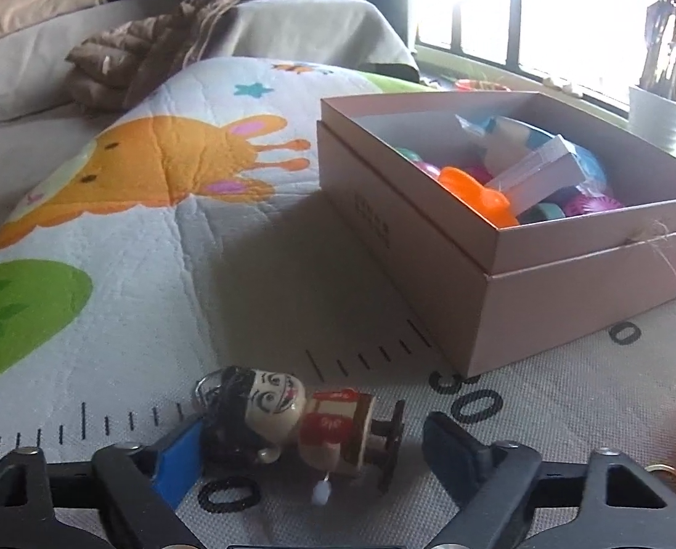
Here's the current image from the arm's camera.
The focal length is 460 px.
| the spot at pixel (619, 377) distance from lens | 18.0 cm |
| d_depth(the spot at pixel (77, 315), the spot at pixel (253, 410)) | 8.4 cm |
| real distance the spot at pixel (253, 410) to the spot at pixel (619, 377) | 16.2 cm |
| direct distance the spot at pixel (18, 104)–the spot at pixel (77, 315) | 124.5 cm |
| 3D dist the spot at pixel (500, 540) to the spot at pixel (586, 198) | 23.7 cm |
| further back: the spot at pixel (18, 104) or the spot at pixel (500, 540) | the spot at pixel (18, 104) |
| farther of the spot at pixel (586, 198) and the spot at pixel (609, 306) | the spot at pixel (586, 198) |
